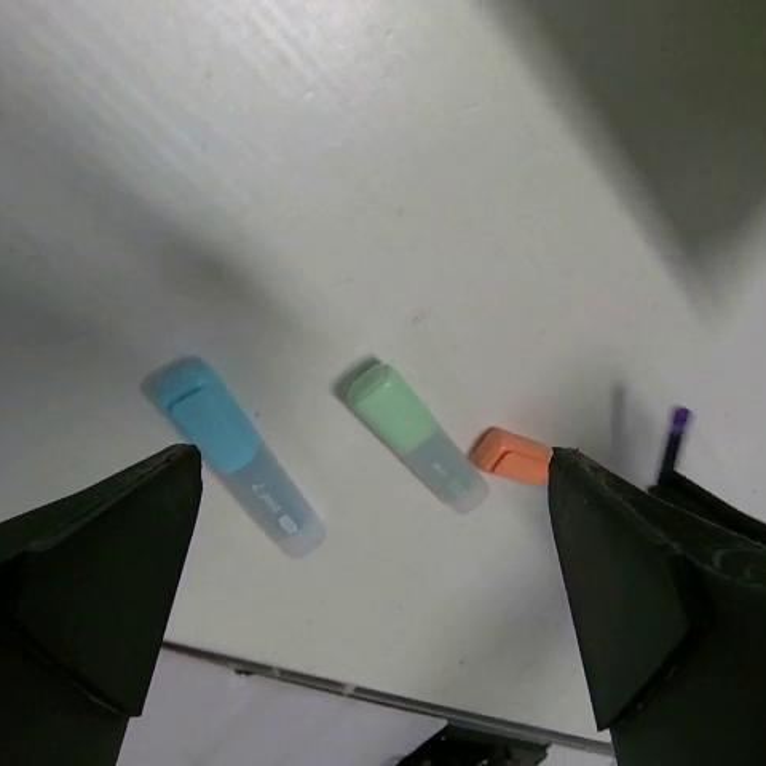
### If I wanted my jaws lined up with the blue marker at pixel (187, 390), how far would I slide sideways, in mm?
69 mm to the left

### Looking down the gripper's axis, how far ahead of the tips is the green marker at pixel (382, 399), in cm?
Around 7.9 cm

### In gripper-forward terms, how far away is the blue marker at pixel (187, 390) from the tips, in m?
Around 0.061 m

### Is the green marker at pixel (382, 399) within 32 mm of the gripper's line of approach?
No

